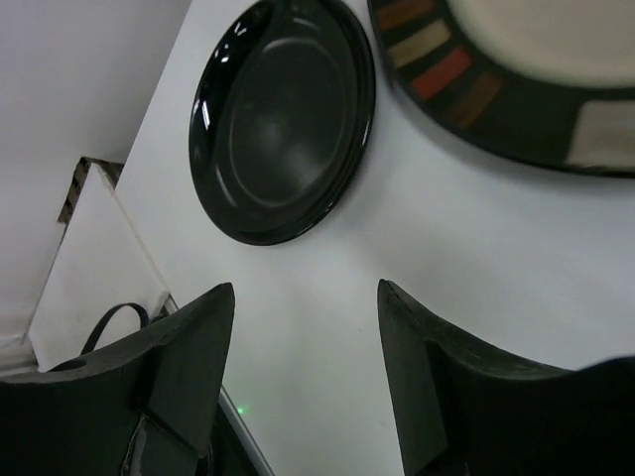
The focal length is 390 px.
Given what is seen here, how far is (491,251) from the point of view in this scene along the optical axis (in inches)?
6.47

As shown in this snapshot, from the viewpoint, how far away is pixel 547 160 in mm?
137

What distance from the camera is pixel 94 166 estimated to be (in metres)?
0.399

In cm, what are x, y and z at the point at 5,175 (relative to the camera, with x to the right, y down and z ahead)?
(-29.8, -6.3, 36.8)

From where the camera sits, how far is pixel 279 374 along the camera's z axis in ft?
0.773

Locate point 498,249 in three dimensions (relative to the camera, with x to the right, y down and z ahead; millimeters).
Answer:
(75, 4, 162)

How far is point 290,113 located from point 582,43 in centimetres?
14.7

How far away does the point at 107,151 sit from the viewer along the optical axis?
40.9 cm

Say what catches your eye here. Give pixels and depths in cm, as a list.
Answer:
- glossy black plate [283,119]: 23.7 cm

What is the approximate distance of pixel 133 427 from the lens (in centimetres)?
6.9

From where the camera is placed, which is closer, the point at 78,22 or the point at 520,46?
the point at 520,46

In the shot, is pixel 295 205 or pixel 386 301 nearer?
pixel 386 301

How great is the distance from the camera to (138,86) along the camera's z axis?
38.1 centimetres

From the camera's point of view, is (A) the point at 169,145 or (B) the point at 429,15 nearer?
(B) the point at 429,15

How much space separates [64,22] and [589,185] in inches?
15.10

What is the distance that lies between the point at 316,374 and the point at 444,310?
0.277 ft

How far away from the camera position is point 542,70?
0.472 ft

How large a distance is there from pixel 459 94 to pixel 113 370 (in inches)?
6.03
